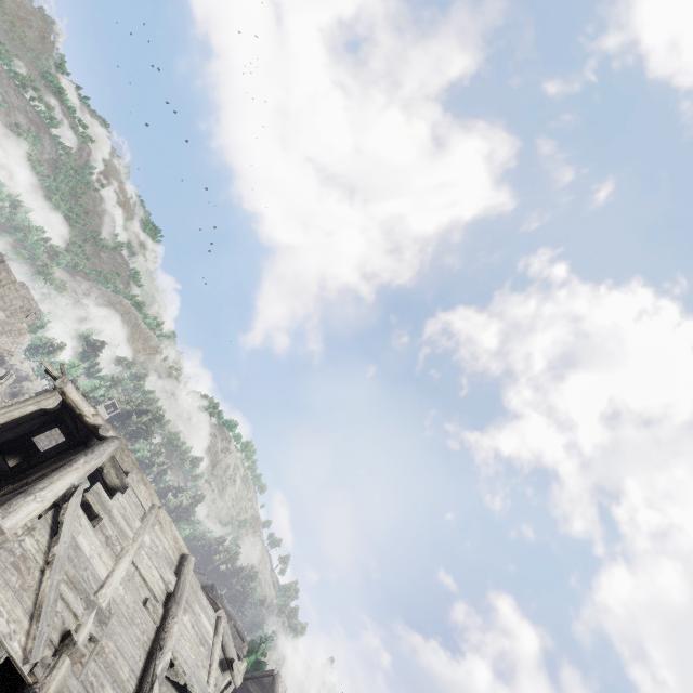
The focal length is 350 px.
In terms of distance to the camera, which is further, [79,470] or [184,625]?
[184,625]

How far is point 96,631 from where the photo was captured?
6.80 meters

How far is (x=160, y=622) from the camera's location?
888 centimetres

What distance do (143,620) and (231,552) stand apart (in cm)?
8330

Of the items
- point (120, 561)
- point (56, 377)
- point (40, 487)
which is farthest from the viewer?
point (56, 377)

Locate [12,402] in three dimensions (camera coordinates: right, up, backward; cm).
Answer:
(-3079, -514, -3194)

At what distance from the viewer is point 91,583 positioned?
745 cm

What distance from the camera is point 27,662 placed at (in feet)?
17.6

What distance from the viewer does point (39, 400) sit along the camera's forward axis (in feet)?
33.3

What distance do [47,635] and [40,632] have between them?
214 mm

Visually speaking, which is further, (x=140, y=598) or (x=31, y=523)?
(x=140, y=598)

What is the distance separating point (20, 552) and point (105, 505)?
9.85 ft

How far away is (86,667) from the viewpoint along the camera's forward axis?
6363 millimetres

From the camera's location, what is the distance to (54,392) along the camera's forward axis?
1045cm

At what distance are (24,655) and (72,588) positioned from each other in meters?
1.44

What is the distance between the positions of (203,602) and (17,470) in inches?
333

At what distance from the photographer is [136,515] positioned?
10.2 metres

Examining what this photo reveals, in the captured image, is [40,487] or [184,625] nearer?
[40,487]

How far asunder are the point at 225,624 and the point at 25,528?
28.1ft

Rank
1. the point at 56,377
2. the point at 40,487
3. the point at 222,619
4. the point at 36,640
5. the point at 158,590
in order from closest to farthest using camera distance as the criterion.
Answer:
the point at 36,640, the point at 40,487, the point at 158,590, the point at 56,377, the point at 222,619

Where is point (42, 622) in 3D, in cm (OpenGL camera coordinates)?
(-516, -468, -588)

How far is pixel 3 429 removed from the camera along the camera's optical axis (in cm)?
1274

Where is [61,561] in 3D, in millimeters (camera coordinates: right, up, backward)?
(-5619, -4233, -6824)
